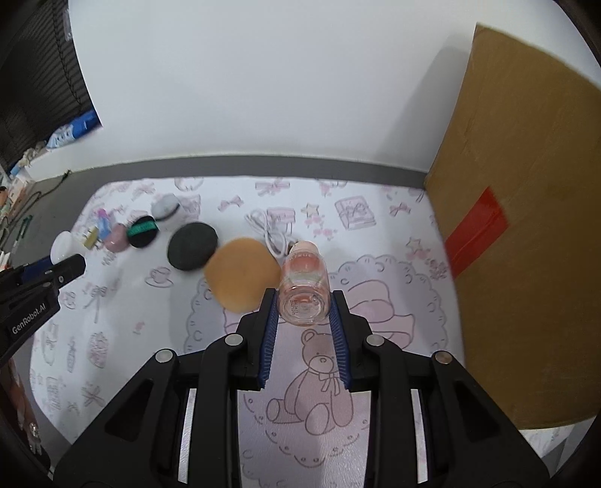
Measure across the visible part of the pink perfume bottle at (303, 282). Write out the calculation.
Actual span ≈ 2.6 cm
Edge pixels: (280, 282), (329, 284)
Span in pixels = √((329 - 280)² + (284 - 282)²) = 49 px
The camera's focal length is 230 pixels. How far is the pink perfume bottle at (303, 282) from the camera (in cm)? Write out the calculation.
Distance from the camera = focal length × actual span / span in pixels = 230 × 2.6 / 49 = 12.2 cm
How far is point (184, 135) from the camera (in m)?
0.283
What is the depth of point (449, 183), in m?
0.208
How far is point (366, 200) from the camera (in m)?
0.257
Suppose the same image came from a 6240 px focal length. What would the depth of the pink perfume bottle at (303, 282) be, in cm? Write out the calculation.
Distance from the camera = focal length × actual span / span in pixels = 6240 × 2.6 / 49 = 331.1 cm
